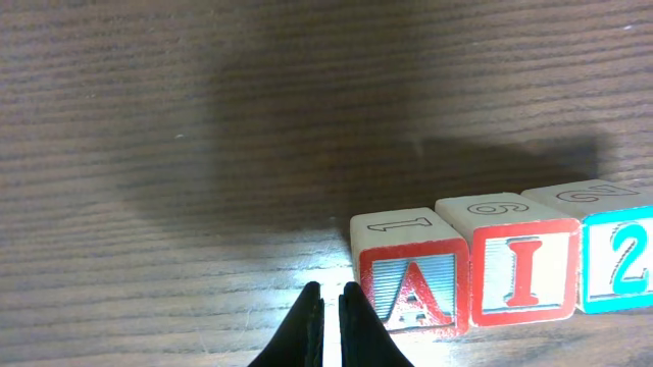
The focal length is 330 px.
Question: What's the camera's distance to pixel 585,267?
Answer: 9.1 cm.

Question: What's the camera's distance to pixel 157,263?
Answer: 11.9 cm.

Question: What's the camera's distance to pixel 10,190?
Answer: 11.2 cm.

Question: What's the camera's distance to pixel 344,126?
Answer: 11.1 cm.

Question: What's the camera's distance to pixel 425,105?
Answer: 11.0 cm.

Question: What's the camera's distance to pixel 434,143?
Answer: 11.3 cm.

